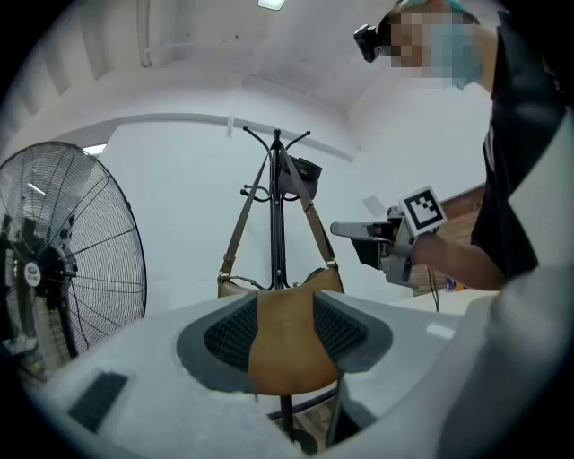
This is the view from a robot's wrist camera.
distance from camera to the point at <321, 142> in centimetres? Return JSON.
Answer: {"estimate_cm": 115.2}
Tell me the distance between the camera and the point at <308, 186>. Measure in centimetres. Return JSON.
Answer: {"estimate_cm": 45.5}
At what distance from the camera does the point at <373, 205> appear in centimetres? Return JSON.
Answer: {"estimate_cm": 117.3}
How far away does the point at <294, 219> sit from the point where this was shot in centimetres? Return JSON.
Answer: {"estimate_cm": 86.3}
Of the point at <335, 204> and the point at <356, 183>, which lies nearer to the camera? Return JSON.
Answer: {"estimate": "point at <335, 204>"}
